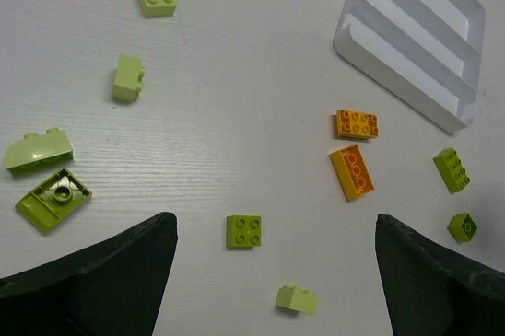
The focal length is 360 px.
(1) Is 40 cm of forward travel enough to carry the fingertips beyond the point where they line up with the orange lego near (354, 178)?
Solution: yes
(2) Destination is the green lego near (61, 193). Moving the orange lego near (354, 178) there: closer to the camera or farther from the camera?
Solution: closer
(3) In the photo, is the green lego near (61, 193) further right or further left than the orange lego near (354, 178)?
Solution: left
